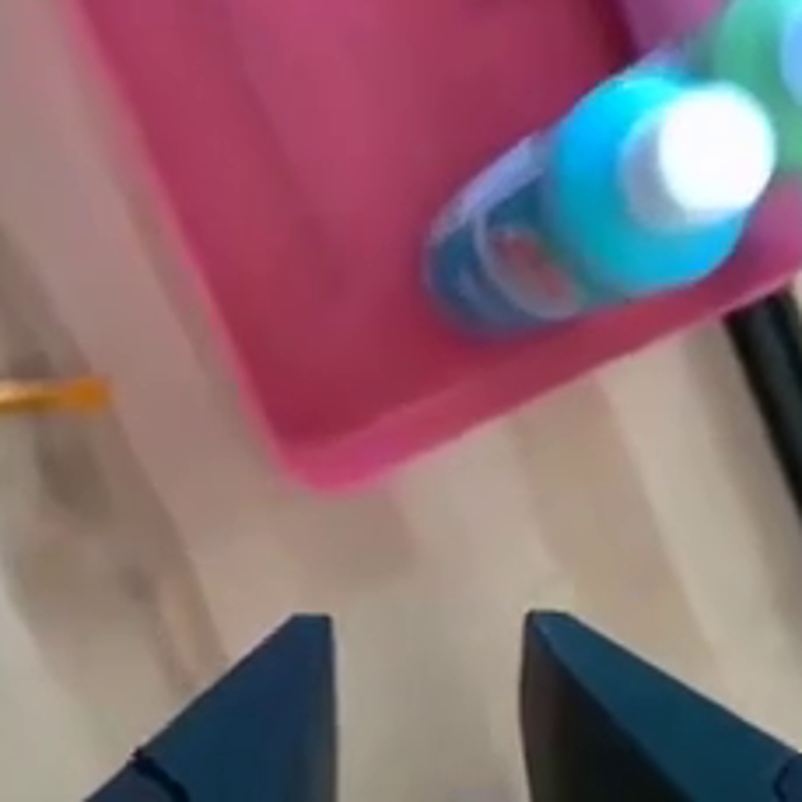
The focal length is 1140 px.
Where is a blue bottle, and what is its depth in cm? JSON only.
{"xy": [597, 222], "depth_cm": 26.5}
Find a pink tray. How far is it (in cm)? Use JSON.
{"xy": [362, 12], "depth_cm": 39.2}
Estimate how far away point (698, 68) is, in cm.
28.3
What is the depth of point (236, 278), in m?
0.388
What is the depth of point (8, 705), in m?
0.378
